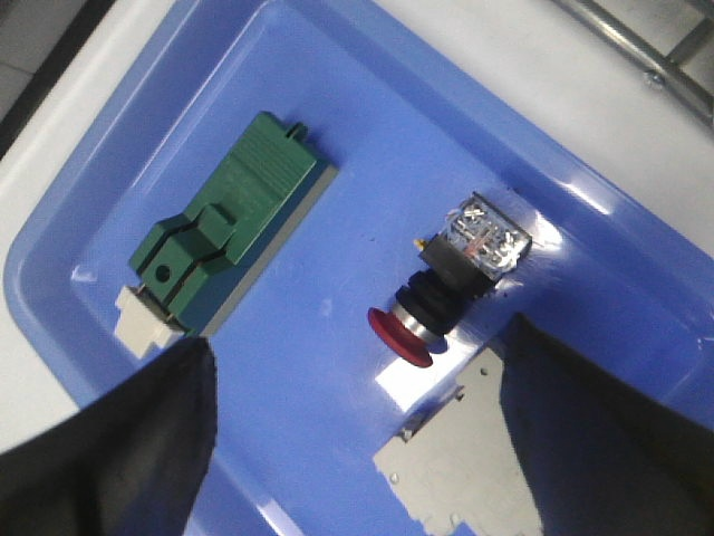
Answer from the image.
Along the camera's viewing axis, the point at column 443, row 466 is 23.0 cm out.
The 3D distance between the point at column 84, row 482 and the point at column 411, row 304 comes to 18.5 cm.
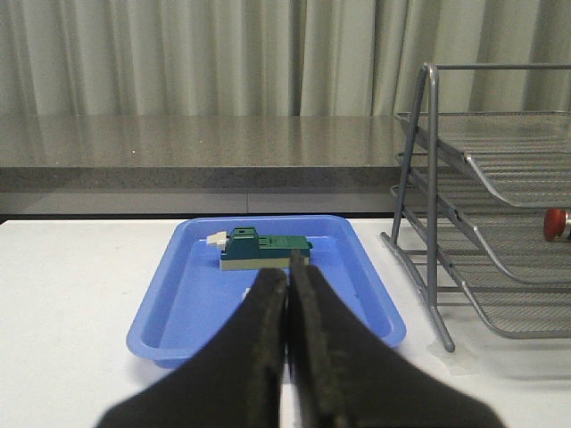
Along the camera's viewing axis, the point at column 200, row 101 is 126.3 cm out.
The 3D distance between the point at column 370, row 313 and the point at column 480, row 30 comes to 103.7 cm.
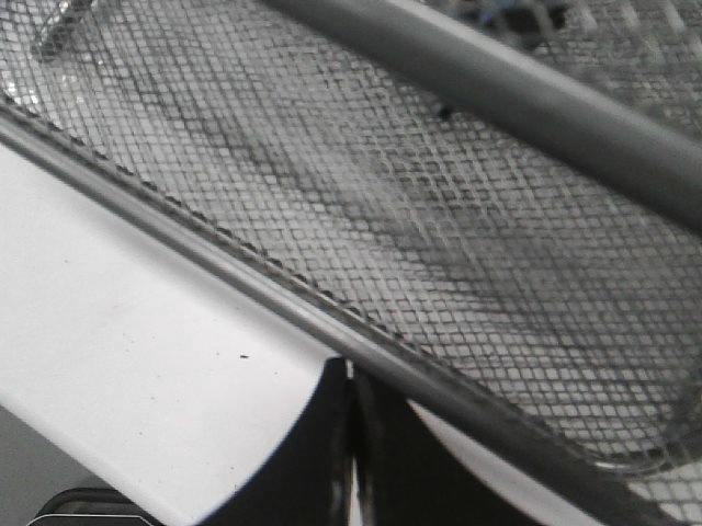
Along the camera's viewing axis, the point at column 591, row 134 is 8.6 cm out.
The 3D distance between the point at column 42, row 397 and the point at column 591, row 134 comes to 20.3 cm.
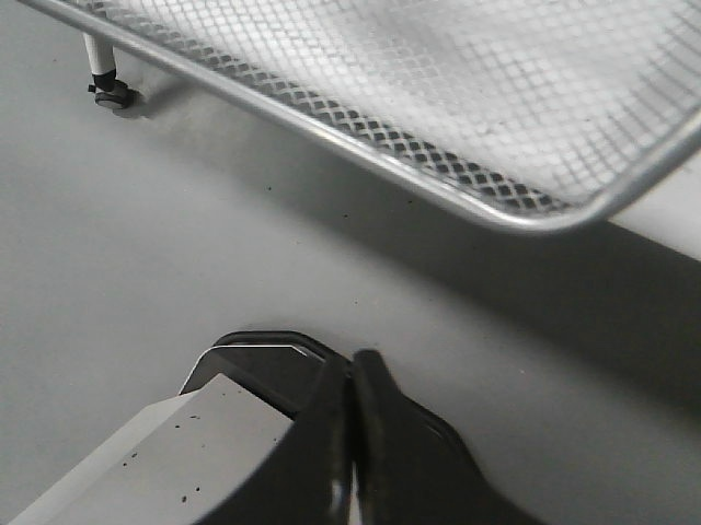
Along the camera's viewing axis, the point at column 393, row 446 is 7.7 cm out.
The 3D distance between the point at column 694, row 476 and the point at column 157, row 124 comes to 117.4 cm.
